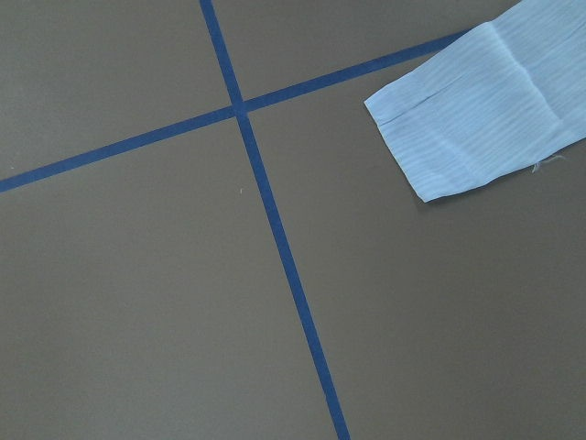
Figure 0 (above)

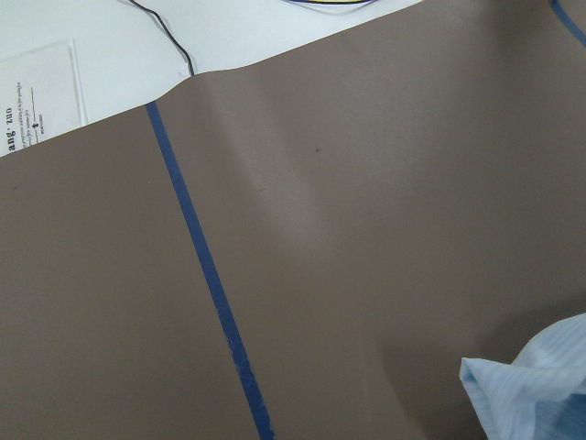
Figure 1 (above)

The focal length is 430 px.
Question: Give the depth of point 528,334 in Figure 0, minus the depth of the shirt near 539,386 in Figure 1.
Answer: 10.6 cm

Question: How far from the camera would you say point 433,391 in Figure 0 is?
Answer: approximately 36.0 cm

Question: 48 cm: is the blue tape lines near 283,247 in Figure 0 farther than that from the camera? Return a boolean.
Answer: false

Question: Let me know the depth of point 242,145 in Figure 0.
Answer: approximately 36.4 cm

